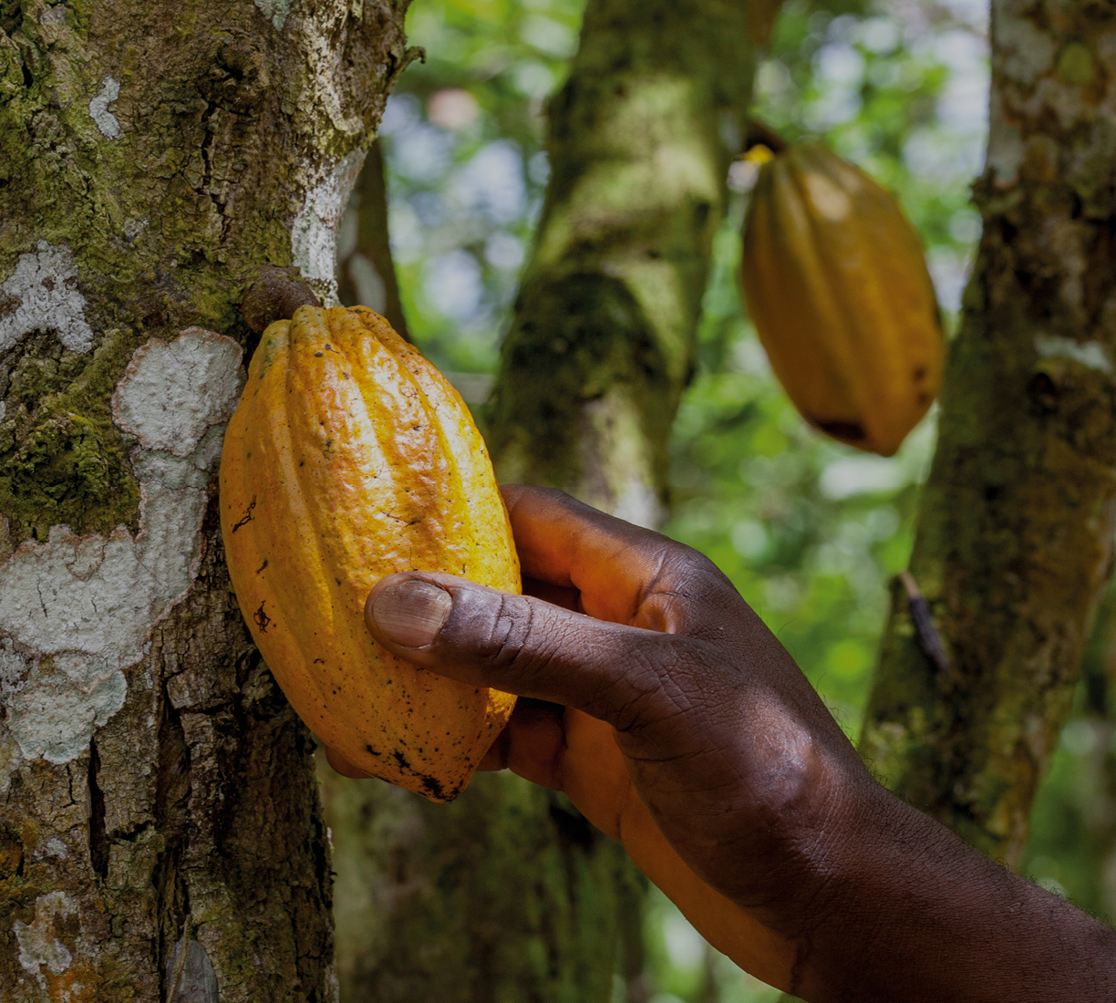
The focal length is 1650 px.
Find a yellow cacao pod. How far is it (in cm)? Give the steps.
Position in the image: (352, 524)
Edges: (315, 307), (408, 789)
Size in pixels = √((408 − 315)² + (789 − 307)²) = 491 px
Physical size ≈ 14.5 cm
Distance from the camera = focal length × physical size / size in pixels = 1650 × 14.5 / 491 = 48.7 cm
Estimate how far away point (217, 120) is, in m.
0.511
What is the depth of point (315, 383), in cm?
48.9
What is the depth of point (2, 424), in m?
0.488
